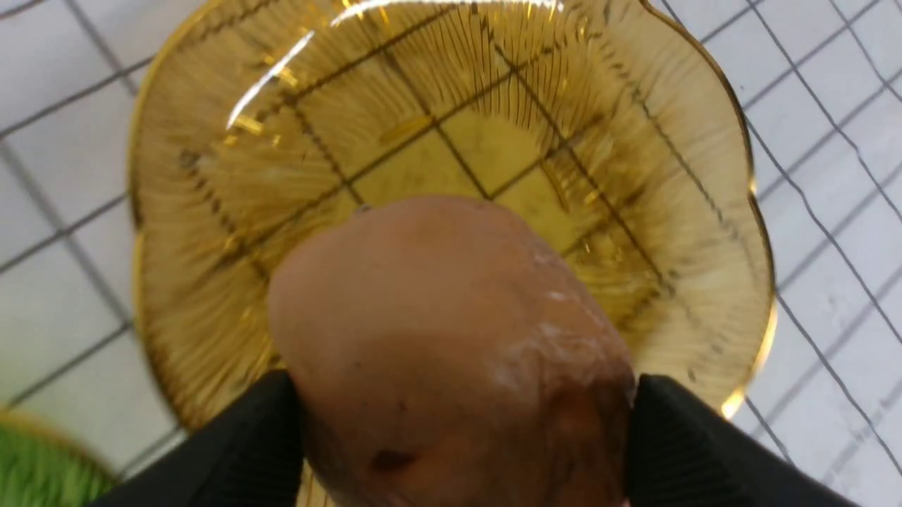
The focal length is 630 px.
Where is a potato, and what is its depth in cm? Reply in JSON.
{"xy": [449, 343], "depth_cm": 9.9}
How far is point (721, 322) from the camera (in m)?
0.28
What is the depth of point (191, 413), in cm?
19.6
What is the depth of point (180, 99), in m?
0.22
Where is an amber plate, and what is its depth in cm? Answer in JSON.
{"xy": [327, 106], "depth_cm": 26.3}
